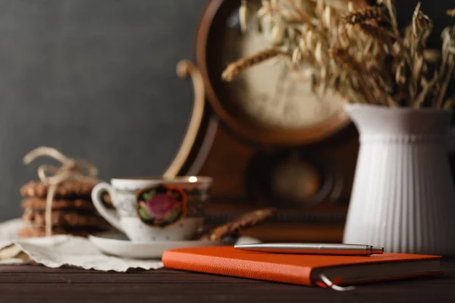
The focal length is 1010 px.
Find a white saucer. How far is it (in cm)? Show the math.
Location: (143, 248)
Edges: (89, 239), (233, 244)
Size in the image = √((233 − 89)² + (244 − 239)²) = 144 px
Physical size ≈ 13.7 cm
Distance from the camera = focal length × physical size / size in the image = 1010 × 13.7 / 144 = 96.1 cm
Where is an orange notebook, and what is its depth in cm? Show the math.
Location: (300, 264)
Edges: (161, 260), (439, 271)
Size in the image = √((439 − 161)² + (271 − 260)²) = 278 px
Physical size ≈ 23.0 cm
Distance from the camera = focal length × physical size / size in the image = 1010 × 23.0 / 278 = 83.6 cm
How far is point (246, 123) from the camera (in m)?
1.211
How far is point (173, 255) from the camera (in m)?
0.902
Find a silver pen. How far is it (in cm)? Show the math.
Location: (312, 248)
Edges: (233, 246), (382, 251)
Size in the image = √((382 − 233)² + (251 − 246)²) = 149 px
Physical size ≈ 12.7 cm
Distance from the camera = focal length × physical size / size in the image = 1010 × 12.7 / 149 = 86.1 cm
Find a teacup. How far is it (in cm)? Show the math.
Location: (155, 207)
Edges: (95, 205), (204, 207)
Size in the image = √((204 − 95)² + (207 − 205)²) = 109 px
Physical size ≈ 10.7 cm
Distance from the camera = focal length × physical size / size in the image = 1010 × 10.7 / 109 = 99.1 cm
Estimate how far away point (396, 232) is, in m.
0.971
